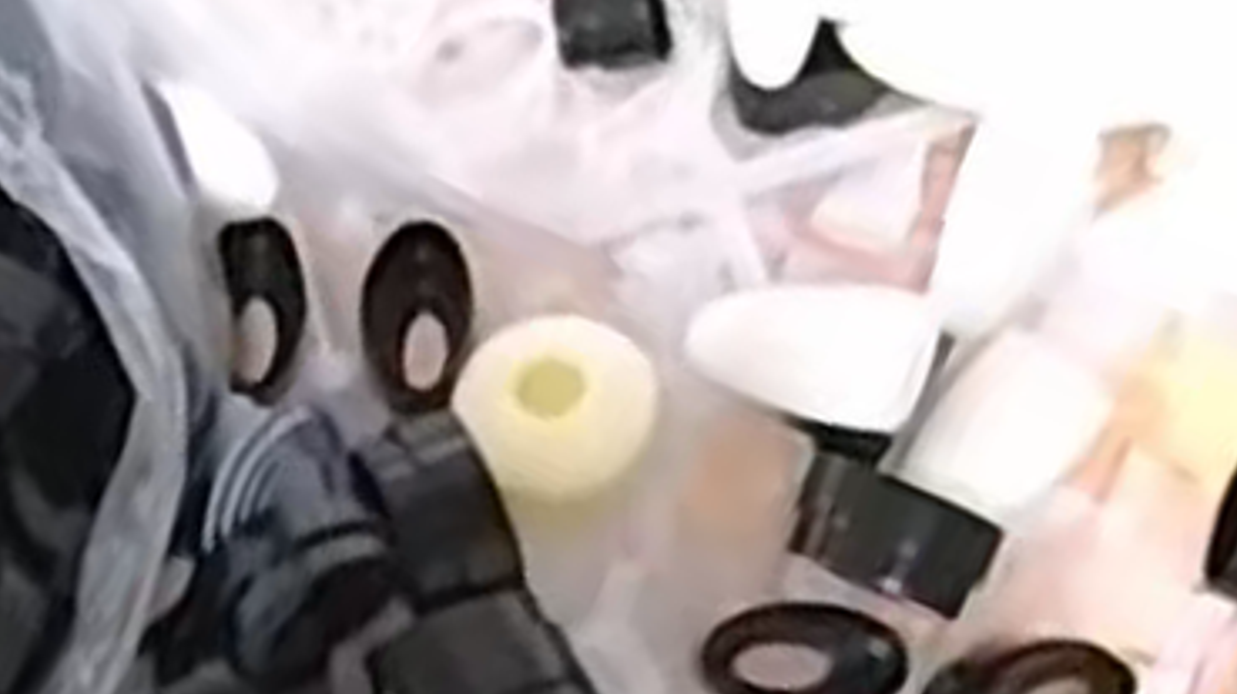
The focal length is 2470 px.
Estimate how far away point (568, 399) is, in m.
0.408
